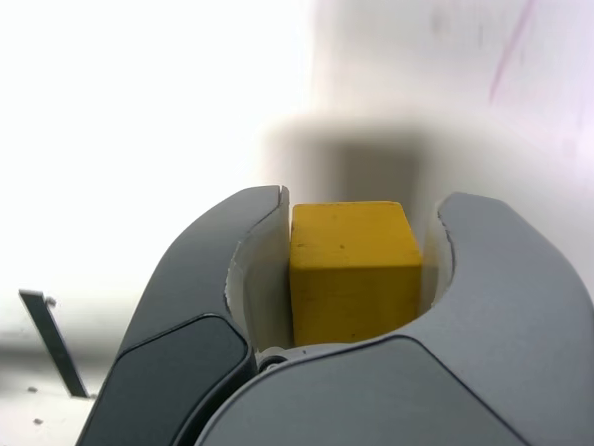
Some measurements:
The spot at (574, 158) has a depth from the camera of 20.9 cm.
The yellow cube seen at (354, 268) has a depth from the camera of 10.6 cm.
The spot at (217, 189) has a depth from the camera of 23.6 cm.
